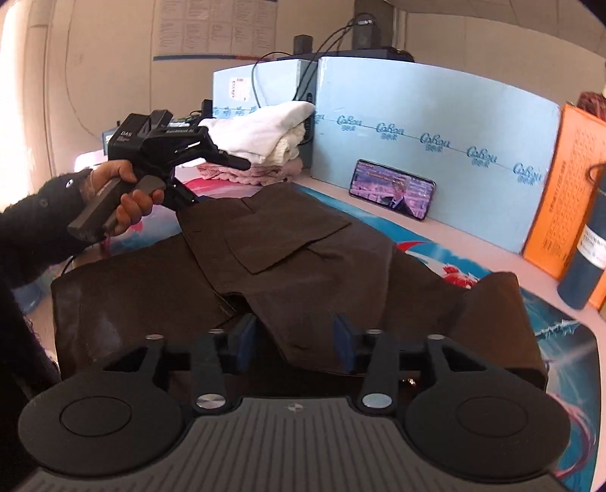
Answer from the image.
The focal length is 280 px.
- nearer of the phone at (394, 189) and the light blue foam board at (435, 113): The light blue foam board
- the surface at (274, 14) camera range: 202.2 cm
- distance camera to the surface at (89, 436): 3.6 cm
